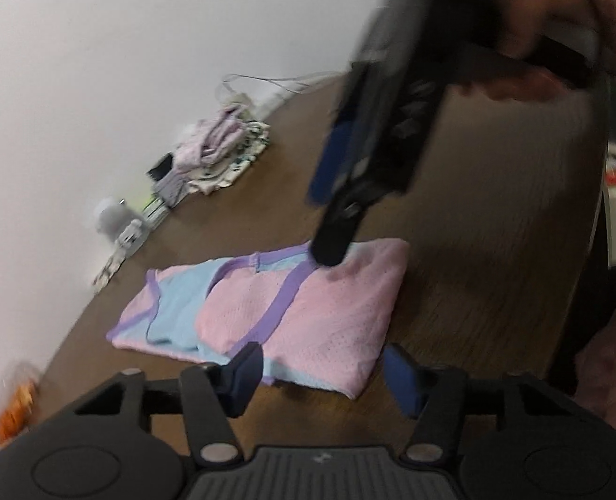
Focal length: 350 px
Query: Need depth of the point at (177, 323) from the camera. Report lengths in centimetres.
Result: 31 centimetres
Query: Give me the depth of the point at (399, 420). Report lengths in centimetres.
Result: 15 centimetres
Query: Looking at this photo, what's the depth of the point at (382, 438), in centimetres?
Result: 14 centimetres
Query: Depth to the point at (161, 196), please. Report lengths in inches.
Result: 28 inches
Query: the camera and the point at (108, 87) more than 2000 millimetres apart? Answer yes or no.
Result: no
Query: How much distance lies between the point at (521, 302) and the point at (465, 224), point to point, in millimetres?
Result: 73 millimetres
